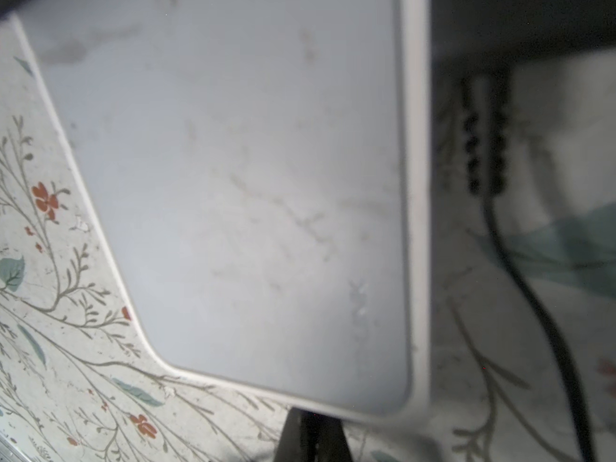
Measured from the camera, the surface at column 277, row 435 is 11.1 cm away.
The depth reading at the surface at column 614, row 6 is 4.3 cm.
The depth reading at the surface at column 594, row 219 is 5.3 cm.
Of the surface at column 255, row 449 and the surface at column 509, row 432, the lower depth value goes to the surface at column 509, row 432.
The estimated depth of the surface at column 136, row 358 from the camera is 13.0 cm.
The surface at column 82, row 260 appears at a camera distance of 11.9 cm.
